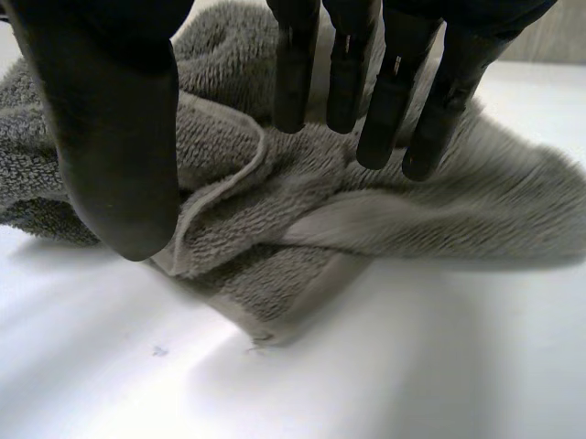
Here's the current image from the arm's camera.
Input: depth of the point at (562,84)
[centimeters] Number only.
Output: 50.9
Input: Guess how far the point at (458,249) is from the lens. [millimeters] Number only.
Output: 269
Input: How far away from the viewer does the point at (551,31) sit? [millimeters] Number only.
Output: 576
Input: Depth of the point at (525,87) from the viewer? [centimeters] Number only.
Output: 51.6
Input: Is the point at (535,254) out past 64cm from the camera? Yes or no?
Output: no
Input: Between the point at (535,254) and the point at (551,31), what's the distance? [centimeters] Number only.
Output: 51.5
